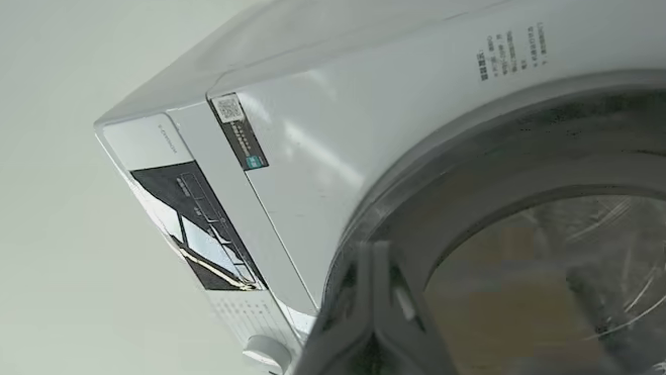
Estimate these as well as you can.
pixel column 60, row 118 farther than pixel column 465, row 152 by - 79.0 centimeters
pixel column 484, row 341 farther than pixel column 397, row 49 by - 16.9 centimeters
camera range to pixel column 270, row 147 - 42.2 centimeters
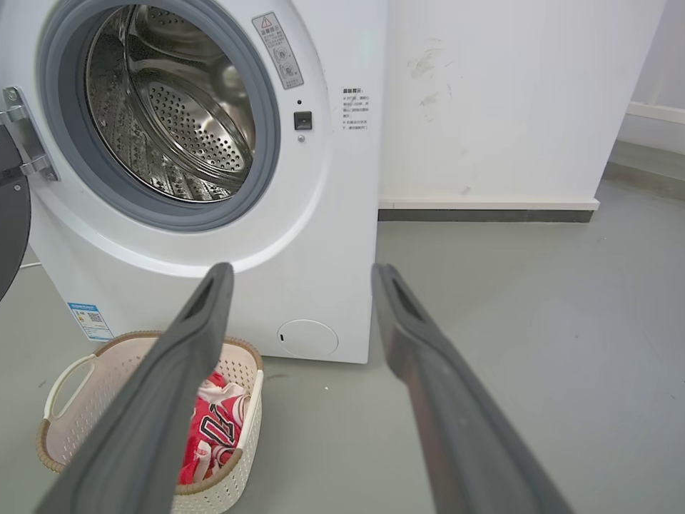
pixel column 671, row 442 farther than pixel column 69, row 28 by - 22.6 centimeters
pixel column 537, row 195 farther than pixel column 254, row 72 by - 70.7 centimeters
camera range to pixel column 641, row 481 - 55.8 centimeters
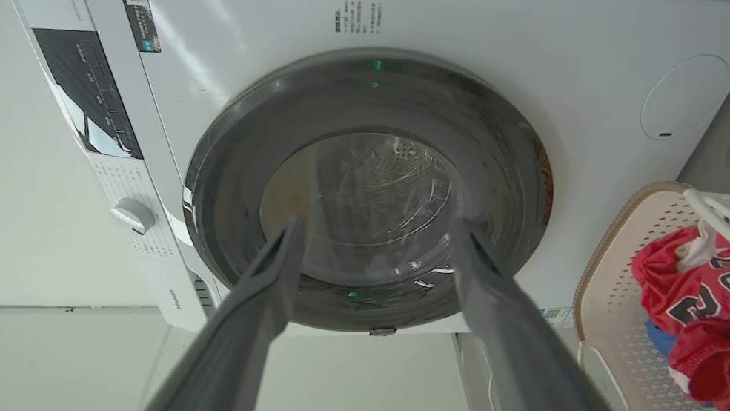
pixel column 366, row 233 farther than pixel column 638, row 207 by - 15.8 centimeters
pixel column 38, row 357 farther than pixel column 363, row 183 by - 88.7 centimeters
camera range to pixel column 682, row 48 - 39.5 centimeters
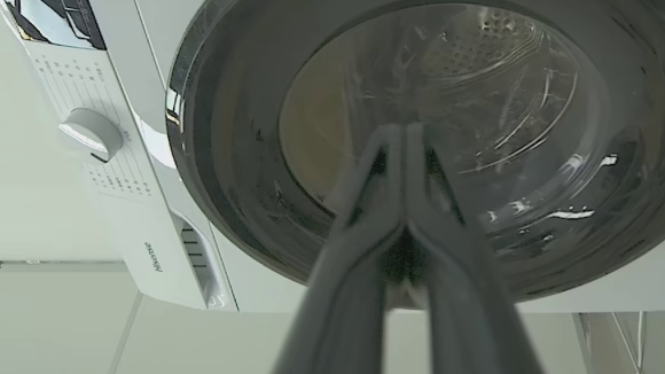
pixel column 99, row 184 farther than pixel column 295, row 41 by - 20.4 centimeters
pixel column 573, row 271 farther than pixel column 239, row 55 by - 17.4 centimeters
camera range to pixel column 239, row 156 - 52.0 centimeters
